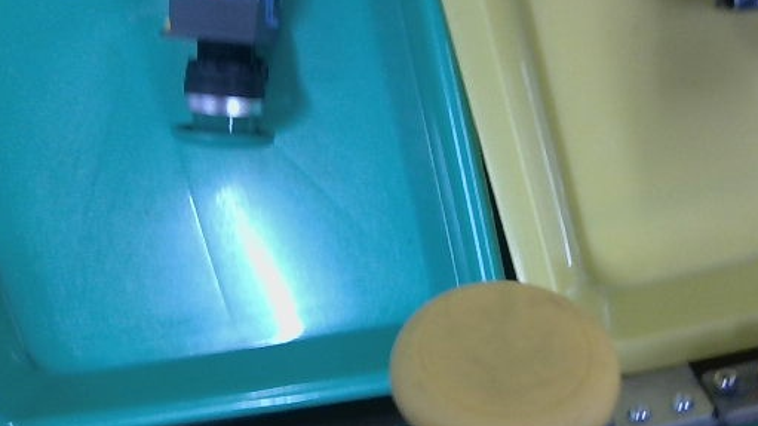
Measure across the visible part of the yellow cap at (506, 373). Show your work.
Actual size ≈ 4.2 cm
Opposite edges: (390, 373), (619, 373)
Size in pixels = 619 − 390 = 229 px
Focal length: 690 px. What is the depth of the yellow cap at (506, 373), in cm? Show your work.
Distance = focal length × actual size ÷ size in pixels = 690 × 4.2 ÷ 229 = 12.7 cm
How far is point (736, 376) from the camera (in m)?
0.24
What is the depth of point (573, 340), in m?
0.13
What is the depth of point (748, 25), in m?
0.26
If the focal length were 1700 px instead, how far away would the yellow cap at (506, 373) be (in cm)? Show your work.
Distance = focal length × actual size ÷ size in pixels = 1700 × 4.2 ÷ 229 = 31.2 cm
